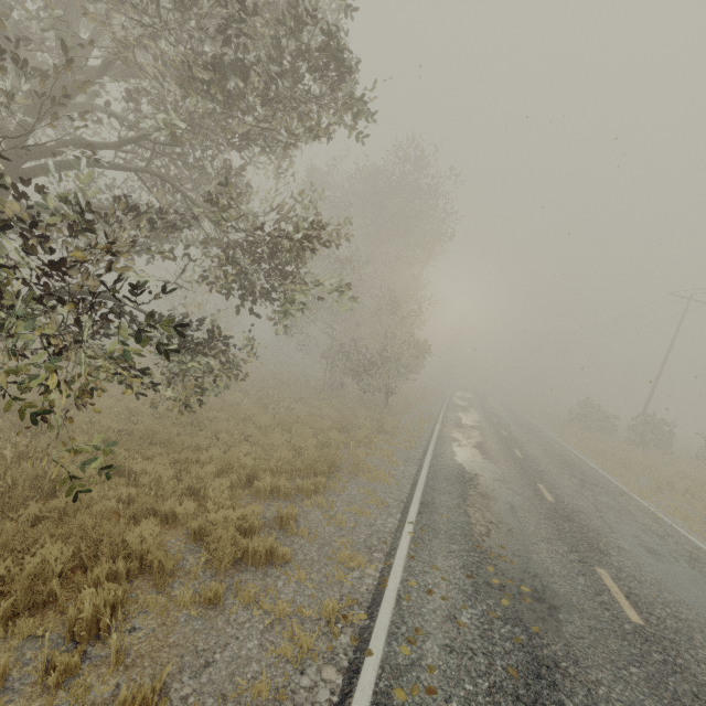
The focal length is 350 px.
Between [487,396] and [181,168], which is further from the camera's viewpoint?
[487,396]

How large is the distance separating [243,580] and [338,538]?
2047 mm

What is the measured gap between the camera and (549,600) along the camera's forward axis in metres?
5.54

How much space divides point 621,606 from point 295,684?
538cm

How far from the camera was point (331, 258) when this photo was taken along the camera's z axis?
19047mm

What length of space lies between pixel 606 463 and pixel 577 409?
1470cm

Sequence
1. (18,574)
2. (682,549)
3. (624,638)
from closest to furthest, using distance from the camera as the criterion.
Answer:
(18,574)
(624,638)
(682,549)

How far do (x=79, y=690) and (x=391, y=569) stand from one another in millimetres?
4079

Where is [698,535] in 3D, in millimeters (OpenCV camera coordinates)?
(10126, 5346, 10336)

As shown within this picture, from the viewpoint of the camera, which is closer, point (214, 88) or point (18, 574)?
point (18, 574)

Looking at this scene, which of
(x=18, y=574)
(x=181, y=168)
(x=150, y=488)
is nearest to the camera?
(x=18, y=574)

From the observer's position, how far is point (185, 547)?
18.6ft

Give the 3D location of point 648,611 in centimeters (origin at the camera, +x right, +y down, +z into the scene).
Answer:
(477, 418, 571)

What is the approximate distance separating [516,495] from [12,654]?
10.5m

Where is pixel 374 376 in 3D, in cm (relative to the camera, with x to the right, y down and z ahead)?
(127, 140, 2084)

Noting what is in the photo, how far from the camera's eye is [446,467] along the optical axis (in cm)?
1187

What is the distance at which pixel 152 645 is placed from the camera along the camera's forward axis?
3.89 metres

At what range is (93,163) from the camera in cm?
764

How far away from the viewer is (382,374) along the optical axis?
2109cm

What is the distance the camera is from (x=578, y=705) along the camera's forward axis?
3.81 metres

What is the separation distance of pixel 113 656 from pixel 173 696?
2.38ft

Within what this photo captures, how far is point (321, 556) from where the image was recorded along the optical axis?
6.05m

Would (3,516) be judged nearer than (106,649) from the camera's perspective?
No
